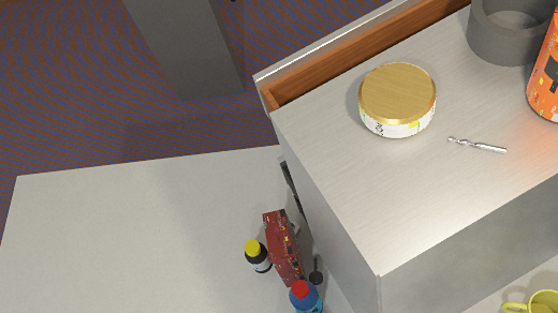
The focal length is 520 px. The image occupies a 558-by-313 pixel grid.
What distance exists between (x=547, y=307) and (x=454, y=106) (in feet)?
1.772

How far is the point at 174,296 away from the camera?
41.93 inches

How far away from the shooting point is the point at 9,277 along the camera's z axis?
1162mm

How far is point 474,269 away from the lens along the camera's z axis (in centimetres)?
70.2

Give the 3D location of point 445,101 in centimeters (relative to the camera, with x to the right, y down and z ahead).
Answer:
(19.1, -6.3, 59.9)

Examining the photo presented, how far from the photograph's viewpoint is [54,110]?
2587 mm

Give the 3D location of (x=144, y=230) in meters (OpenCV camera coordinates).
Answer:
(-0.298, 0.166, 1.157)

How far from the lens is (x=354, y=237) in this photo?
1.758ft

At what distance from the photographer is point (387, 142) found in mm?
586

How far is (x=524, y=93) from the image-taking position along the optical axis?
585 mm

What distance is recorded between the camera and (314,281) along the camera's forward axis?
1022mm

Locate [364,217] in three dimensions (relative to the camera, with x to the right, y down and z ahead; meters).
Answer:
(0.090, 0.064, 0.546)

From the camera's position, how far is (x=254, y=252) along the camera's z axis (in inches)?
38.52
